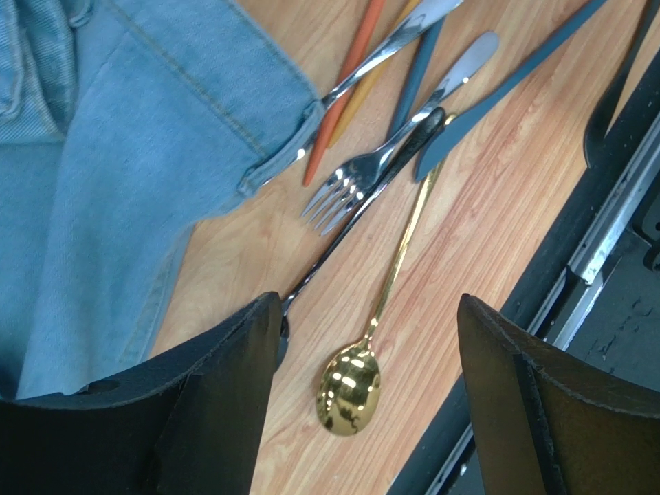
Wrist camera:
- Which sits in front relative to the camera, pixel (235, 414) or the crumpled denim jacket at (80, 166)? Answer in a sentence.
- Looking at pixel (235, 414) and the crumpled denim jacket at (80, 166), what sits nearer the lens is pixel (235, 414).
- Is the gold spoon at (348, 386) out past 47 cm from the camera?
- nope
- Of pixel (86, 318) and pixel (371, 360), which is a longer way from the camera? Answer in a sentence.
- Of pixel (86, 318) and pixel (371, 360), the more distant from the viewpoint is pixel (371, 360).
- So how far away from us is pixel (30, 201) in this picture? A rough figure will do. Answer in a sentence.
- Relative to the camera, pixel (30, 201) sits at a depth of 24 cm.
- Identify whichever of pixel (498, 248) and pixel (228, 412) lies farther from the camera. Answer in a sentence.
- Given pixel (498, 248) and pixel (228, 412), the farther one from the lens is pixel (498, 248).
